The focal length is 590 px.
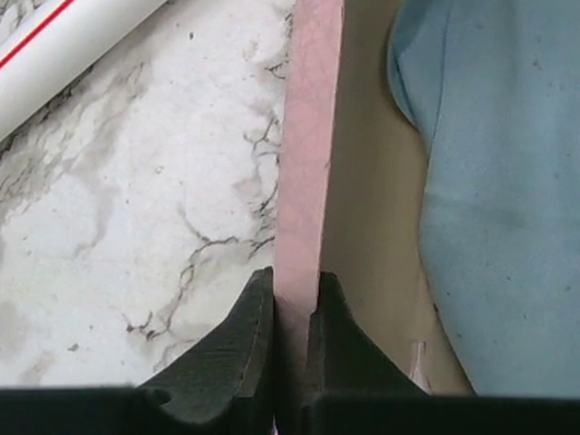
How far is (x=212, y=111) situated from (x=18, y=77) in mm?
69

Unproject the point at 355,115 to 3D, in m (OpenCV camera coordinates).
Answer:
(0.015, -0.023, 0.132)

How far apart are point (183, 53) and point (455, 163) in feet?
0.366

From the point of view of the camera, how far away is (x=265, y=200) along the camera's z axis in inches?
8.19

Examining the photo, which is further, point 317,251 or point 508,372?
point 508,372

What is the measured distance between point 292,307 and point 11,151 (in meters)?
0.190

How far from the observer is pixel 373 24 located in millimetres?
135

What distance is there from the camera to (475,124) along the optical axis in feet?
0.501

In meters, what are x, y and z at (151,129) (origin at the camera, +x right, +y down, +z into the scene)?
(-0.052, -0.033, 0.225)

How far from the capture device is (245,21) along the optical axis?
0.203 meters

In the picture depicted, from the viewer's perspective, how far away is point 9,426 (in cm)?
3.3

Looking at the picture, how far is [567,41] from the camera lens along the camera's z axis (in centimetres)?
15.2

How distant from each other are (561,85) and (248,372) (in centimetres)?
11.8

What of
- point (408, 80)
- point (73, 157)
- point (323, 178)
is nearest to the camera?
point (323, 178)

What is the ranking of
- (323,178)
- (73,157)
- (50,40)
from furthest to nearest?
(73,157) > (50,40) > (323,178)

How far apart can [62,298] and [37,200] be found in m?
0.043

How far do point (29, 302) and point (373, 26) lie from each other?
20.3cm

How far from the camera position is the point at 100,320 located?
9.77 inches

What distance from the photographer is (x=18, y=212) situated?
26.0 centimetres

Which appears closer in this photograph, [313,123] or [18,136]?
[313,123]

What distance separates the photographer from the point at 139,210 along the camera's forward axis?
0.232 metres

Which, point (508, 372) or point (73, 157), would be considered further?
point (73, 157)

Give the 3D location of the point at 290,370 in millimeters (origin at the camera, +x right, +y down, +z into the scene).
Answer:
(0, 29, 113)
